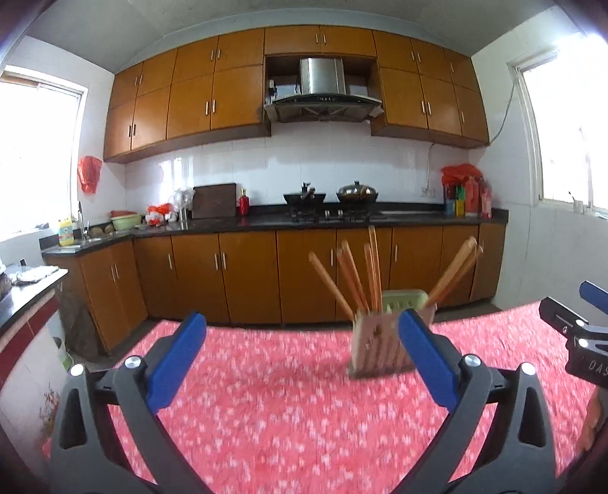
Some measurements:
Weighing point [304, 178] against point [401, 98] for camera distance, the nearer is point [401, 98].
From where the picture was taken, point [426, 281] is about 4.8 feet away.
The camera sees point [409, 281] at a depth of 4.8 feet.
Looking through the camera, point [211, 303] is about 4.9 feet away.
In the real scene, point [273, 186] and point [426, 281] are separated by 4.5 feet, point to point.
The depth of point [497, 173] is 4.6 feet.
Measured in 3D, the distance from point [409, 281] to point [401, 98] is 4.4 feet.
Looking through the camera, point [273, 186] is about 6.1 feet away.
